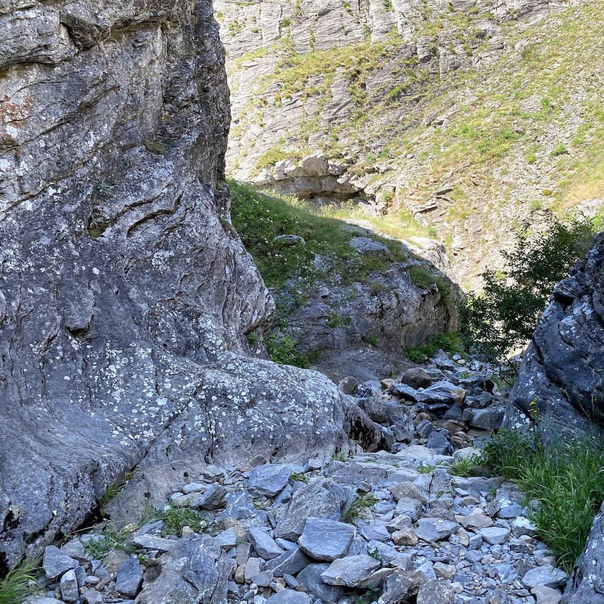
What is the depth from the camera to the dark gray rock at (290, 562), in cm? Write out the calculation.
Edges: (273, 574), (306, 555)
True span across the line of sight ≈ 27.6 cm
Span in the image = √((306 − 273)² + (574 − 555)²) = 38 px
Focal length ≈ 570 px
Distance from the camera = focal length × true span / span in the image = 570 × 27.6 / 38 = 414.0 cm
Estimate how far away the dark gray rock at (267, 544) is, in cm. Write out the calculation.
Edges: (249, 528), (275, 557)
True span across the line of sight ≈ 29.3 cm
Span in the image = √((275 − 249)² + (557 − 528)²) = 39 px
Distance from the camera = focal length × true span / span in the image = 570 × 29.3 / 39 = 428.2 cm
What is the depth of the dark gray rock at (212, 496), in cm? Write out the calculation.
Edges: (197, 503), (226, 503)
True span across the line of sight ≈ 25.2 cm
Span in the image = 226 − 197 = 29 px
Distance from the camera = focal length × true span / span in the image = 570 × 25.2 / 29 = 495.3 cm
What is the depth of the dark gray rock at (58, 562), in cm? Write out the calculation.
Edges: (42, 562), (77, 562)
True span across the line of sight ≈ 24.0 cm
Span in the image = 77 − 42 = 35 px
Distance from the camera = focal length × true span / span in the image = 570 × 24.0 / 35 = 390.9 cm
